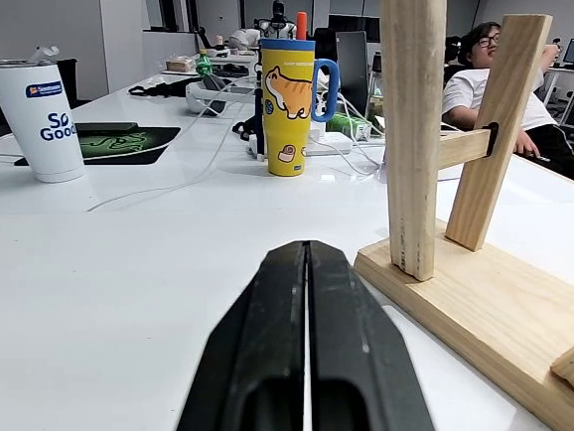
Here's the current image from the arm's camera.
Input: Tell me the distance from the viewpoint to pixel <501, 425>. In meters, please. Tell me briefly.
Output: 0.17 meters.
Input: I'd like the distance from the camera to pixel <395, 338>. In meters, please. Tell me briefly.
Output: 0.06 meters, roughly.
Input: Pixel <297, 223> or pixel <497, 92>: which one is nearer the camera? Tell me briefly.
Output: Pixel <497, 92> is nearer.
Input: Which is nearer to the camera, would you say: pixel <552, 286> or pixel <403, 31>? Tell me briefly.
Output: Pixel <403, 31> is nearer the lens.
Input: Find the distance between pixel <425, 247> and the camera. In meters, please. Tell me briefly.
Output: 0.24 meters or so.
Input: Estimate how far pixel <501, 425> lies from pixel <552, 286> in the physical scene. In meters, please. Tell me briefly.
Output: Straight line: 0.14 meters.
